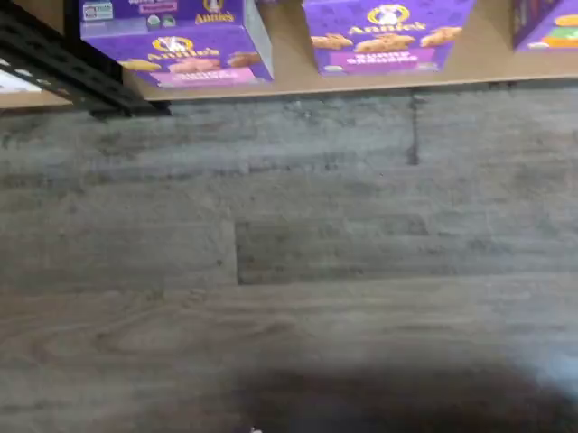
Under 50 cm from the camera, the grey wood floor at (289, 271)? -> No.
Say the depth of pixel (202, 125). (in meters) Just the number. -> 0.722
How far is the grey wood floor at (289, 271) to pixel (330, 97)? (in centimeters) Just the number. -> 23.0
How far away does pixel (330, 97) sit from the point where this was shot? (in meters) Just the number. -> 0.704
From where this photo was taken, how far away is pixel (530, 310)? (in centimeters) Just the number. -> 66.8
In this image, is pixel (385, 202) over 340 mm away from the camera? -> Yes.
